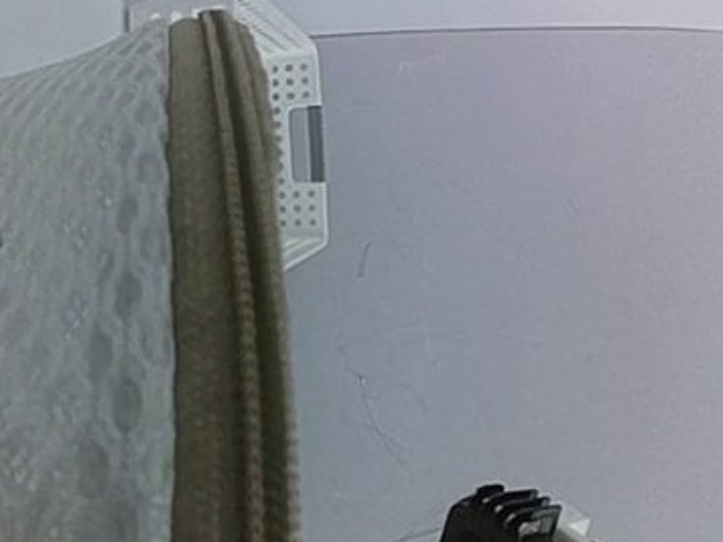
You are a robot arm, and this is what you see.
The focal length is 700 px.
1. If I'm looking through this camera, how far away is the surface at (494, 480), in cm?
77.5
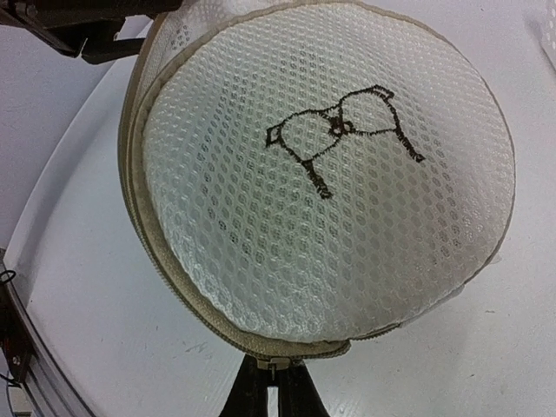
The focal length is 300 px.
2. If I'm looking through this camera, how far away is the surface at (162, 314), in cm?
24.1
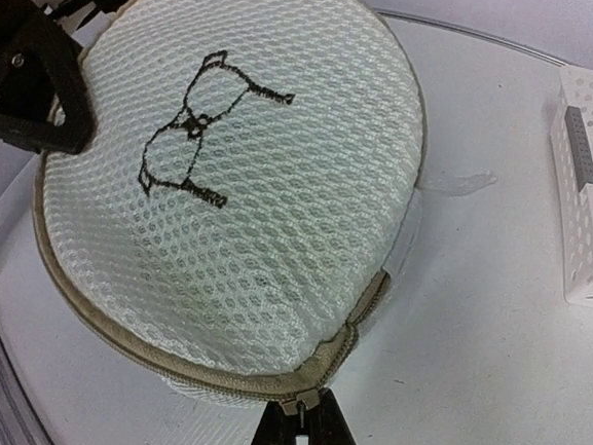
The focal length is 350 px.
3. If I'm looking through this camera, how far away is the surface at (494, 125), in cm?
32.1
